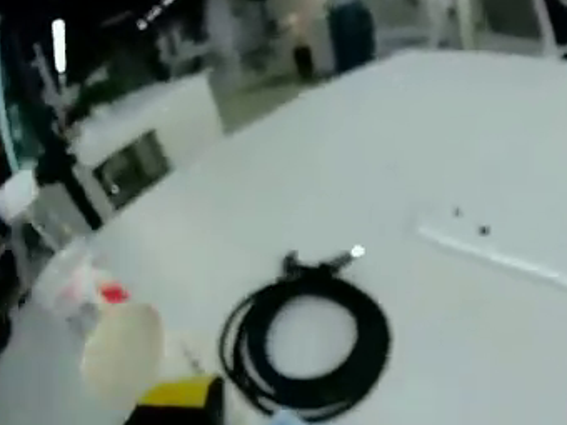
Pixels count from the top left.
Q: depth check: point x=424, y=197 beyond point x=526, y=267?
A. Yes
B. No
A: A
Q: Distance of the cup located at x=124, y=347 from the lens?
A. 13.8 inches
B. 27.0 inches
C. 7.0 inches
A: C
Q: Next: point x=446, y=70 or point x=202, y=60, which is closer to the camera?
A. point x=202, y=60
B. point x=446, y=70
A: B
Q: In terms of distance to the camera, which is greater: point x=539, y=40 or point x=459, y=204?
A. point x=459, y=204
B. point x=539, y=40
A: B
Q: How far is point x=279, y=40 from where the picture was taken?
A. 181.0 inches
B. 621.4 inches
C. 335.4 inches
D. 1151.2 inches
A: A
